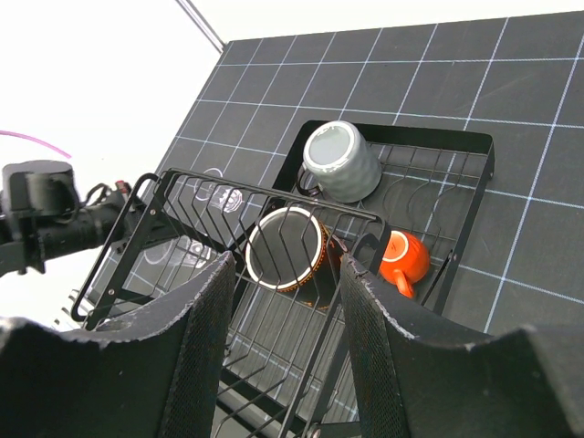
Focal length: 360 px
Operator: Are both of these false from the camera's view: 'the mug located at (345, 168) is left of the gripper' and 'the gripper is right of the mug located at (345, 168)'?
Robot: Yes.
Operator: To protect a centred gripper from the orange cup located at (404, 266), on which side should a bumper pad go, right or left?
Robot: Right.
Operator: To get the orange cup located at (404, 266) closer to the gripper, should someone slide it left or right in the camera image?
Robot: Left.
